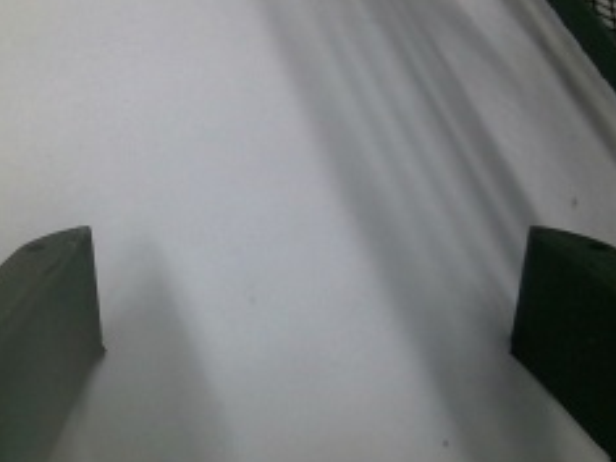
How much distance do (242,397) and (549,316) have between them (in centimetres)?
5.0

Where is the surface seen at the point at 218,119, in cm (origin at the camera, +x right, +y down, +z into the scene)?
(-2.0, -2.5, 12.7)

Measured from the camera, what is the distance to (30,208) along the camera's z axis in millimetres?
113

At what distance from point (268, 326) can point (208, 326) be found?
1.1cm

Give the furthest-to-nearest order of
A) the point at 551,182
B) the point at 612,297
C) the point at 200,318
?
the point at 551,182 → the point at 200,318 → the point at 612,297

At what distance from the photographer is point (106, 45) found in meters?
0.136

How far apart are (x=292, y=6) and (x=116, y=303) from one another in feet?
0.291

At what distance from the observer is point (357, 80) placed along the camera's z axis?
0.443 feet

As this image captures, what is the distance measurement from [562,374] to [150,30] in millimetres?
118

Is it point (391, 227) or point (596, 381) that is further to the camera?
point (391, 227)

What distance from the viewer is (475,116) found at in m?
0.132

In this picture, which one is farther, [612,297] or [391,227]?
[391,227]

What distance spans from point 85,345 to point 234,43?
3.25 inches

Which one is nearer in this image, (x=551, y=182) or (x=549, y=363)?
(x=549, y=363)

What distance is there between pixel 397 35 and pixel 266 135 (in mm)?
45

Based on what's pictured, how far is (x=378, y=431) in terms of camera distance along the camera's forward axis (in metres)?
0.097

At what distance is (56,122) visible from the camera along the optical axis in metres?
0.124

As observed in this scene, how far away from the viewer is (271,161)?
0.401 ft

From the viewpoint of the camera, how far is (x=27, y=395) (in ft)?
0.213

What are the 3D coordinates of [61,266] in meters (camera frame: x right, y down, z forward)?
(-0.034, 0.005, 0.075)

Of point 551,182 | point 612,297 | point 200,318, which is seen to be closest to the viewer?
point 612,297

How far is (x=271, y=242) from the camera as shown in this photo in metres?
0.112

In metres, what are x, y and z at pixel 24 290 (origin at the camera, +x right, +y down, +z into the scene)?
(-0.035, 0.007, 0.068)
